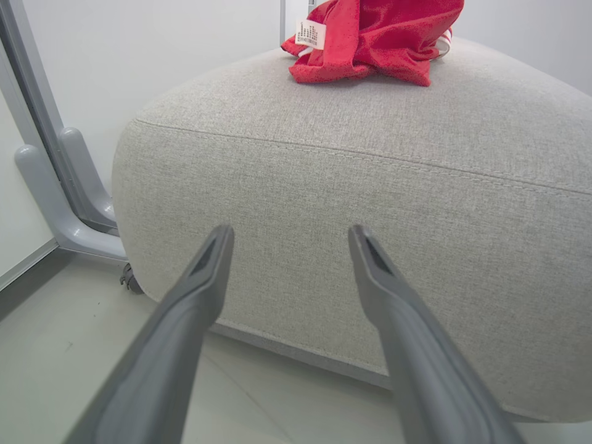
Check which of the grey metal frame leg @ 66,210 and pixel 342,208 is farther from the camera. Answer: the grey metal frame leg @ 66,210
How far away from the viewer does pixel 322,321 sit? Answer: 29 centimeters
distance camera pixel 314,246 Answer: 24 centimeters
